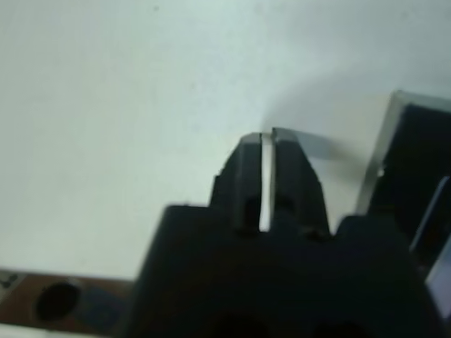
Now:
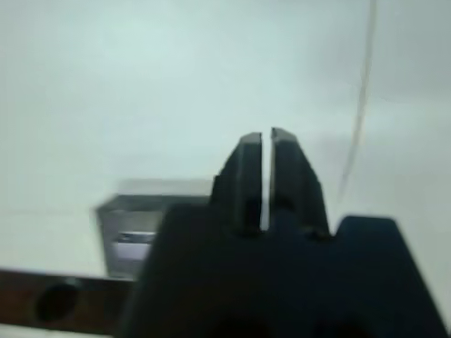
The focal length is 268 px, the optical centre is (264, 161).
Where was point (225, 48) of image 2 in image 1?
out of view
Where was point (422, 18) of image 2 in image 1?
out of view
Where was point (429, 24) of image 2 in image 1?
out of view
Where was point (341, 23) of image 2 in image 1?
out of view
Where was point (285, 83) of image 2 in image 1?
out of view
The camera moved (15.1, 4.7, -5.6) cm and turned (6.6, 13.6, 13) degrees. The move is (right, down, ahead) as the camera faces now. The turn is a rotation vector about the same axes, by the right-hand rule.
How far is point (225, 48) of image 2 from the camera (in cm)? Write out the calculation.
Same point in image 1: out of view, so can't triangulate
Depth ≈ 16.5 cm
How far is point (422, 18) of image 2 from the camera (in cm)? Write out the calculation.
Same point in image 1: out of view, so can't triangulate
Depth ≈ 15.6 cm
